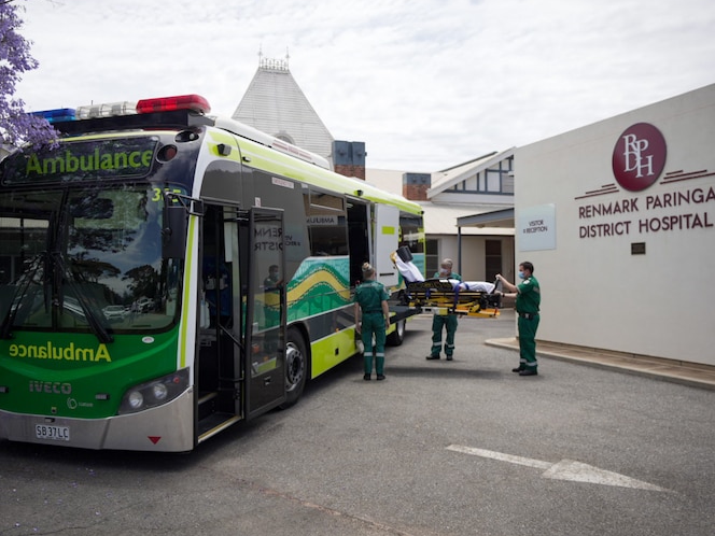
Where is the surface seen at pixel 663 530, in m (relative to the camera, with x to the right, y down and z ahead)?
(2.06, 1.76, 4.48)

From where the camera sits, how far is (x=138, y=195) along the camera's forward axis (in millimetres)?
5565

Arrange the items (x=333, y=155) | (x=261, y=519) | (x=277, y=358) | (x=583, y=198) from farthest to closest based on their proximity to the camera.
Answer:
(x=333, y=155), (x=583, y=198), (x=277, y=358), (x=261, y=519)

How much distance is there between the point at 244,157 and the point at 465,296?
17.0 feet

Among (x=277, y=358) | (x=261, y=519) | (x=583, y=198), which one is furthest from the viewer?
(x=583, y=198)

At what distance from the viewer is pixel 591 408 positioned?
819cm

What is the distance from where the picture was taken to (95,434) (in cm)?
542

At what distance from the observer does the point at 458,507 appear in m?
4.82

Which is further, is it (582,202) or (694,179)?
(582,202)

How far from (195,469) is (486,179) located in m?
27.8

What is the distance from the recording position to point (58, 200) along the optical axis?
5700 millimetres

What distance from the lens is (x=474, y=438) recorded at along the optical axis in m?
6.68

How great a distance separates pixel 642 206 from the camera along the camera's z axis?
11.5m

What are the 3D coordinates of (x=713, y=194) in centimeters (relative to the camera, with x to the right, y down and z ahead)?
(547, -114, 1026)

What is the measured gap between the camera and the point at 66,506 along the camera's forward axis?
4.72m

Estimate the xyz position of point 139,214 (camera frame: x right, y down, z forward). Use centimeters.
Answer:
(-189, -46, 552)

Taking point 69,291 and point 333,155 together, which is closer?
point 69,291

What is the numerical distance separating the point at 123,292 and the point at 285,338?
2261 millimetres

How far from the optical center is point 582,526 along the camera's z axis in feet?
14.8

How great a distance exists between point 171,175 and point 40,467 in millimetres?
2818

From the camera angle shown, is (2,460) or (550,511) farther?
(2,460)

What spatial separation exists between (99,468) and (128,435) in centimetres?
52

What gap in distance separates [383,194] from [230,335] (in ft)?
21.6
